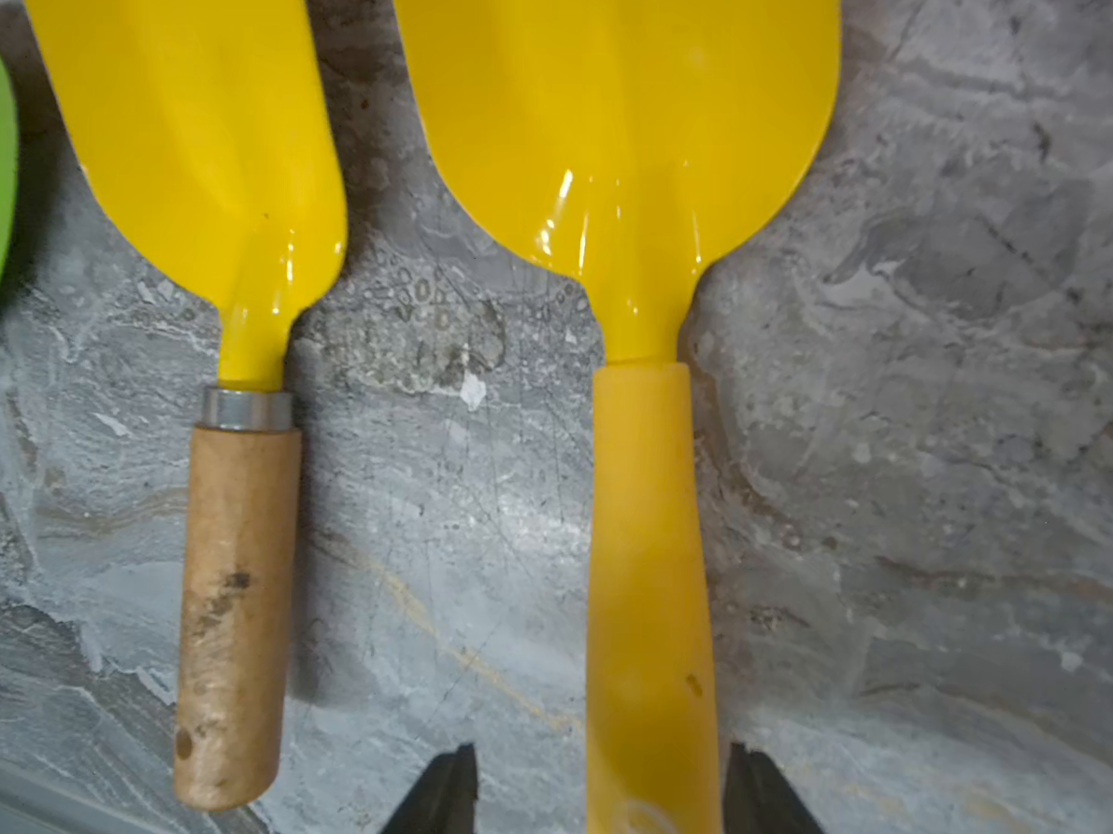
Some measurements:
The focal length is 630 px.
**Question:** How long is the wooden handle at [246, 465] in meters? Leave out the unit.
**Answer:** 0.080

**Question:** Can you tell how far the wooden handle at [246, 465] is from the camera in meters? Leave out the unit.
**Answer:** 0.136

